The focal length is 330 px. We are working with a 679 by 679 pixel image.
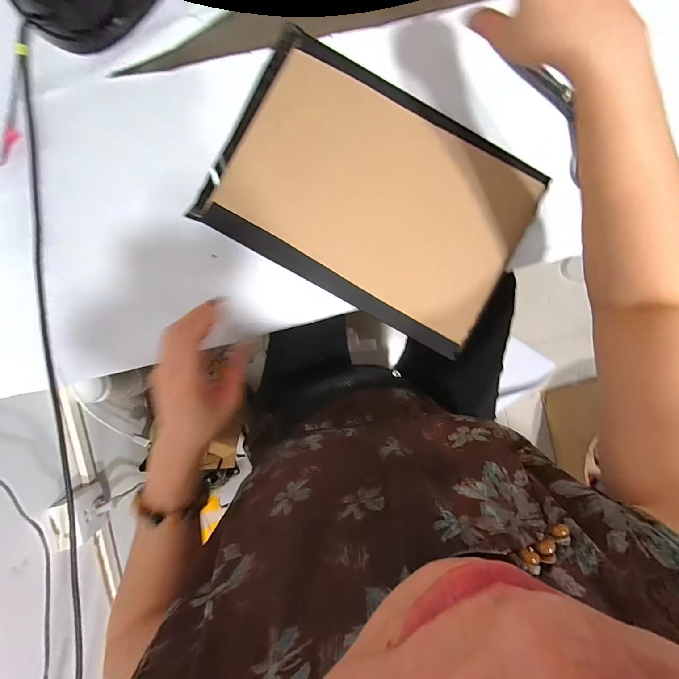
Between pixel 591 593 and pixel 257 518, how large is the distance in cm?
21.0

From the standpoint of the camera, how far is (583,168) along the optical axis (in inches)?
11.71

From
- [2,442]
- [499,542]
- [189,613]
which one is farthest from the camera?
[2,442]

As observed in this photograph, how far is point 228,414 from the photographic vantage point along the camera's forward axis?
1.101ft

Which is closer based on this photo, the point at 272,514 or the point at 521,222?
the point at 272,514

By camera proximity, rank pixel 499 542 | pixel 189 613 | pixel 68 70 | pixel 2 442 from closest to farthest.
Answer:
pixel 499 542
pixel 189 613
pixel 68 70
pixel 2 442

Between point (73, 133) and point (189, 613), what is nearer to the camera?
point (189, 613)

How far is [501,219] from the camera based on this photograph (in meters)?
0.415

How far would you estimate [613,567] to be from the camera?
17.3 centimetres

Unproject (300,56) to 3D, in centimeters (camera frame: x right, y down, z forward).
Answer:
(-4.6, -33.2, 39.2)

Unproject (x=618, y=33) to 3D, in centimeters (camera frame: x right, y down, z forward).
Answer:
(19.6, -21.5, 23.4)

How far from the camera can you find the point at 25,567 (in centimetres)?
54.1

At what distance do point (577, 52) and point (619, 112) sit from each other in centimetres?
5.4

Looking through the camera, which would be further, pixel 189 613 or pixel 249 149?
pixel 249 149

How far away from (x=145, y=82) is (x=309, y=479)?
0.494 meters

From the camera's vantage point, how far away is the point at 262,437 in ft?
1.838

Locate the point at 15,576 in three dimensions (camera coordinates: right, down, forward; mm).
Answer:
(-509, 372, 523)

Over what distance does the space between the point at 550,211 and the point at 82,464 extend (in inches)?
38.07

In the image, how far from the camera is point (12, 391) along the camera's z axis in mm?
437

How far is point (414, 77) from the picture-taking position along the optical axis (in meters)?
0.421

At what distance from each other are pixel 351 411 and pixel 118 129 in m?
0.449

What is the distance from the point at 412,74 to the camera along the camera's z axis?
421mm

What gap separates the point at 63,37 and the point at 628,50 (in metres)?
0.570
